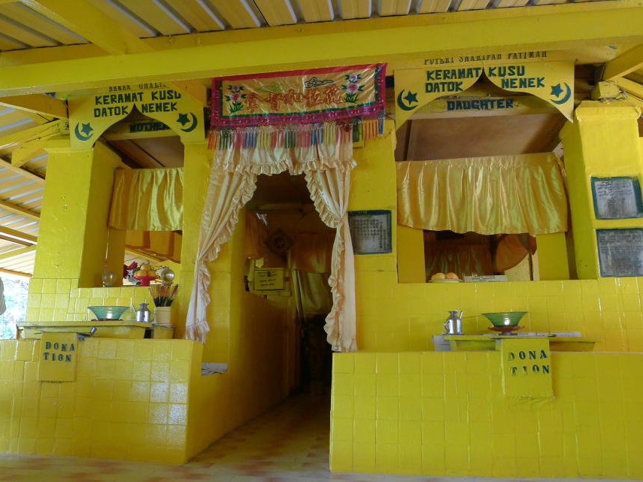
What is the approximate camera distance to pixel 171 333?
5651mm

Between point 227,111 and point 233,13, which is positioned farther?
point 227,111

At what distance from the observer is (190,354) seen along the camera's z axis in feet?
14.4

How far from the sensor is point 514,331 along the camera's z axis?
5001 millimetres

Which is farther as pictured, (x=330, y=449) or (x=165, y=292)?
(x=165, y=292)

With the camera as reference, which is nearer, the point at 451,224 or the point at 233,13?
the point at 233,13

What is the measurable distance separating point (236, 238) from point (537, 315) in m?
3.52

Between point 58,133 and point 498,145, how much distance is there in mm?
6364

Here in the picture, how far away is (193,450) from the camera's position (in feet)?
14.6

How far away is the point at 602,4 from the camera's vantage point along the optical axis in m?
4.30

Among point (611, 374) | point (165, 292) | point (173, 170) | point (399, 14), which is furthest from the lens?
point (173, 170)

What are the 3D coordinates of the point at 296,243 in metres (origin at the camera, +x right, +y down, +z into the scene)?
(-0.49, 0.04, 10.19)

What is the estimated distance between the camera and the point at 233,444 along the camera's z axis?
5035 mm

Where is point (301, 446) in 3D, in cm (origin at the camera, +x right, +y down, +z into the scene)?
(-19, 201, 500)

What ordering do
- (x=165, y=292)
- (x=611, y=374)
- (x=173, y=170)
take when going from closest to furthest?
(x=611, y=374) < (x=165, y=292) < (x=173, y=170)

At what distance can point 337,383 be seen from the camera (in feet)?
13.6

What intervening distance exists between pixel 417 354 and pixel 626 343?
2.68 meters

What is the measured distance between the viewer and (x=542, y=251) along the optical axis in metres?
6.35

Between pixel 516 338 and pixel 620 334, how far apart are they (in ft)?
6.76

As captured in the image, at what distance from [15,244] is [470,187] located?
9.88 m

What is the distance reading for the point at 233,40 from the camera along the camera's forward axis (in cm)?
491

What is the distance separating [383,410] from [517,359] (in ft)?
3.69

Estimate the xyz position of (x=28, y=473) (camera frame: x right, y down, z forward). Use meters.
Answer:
(-2.14, 1.70, 3.75)
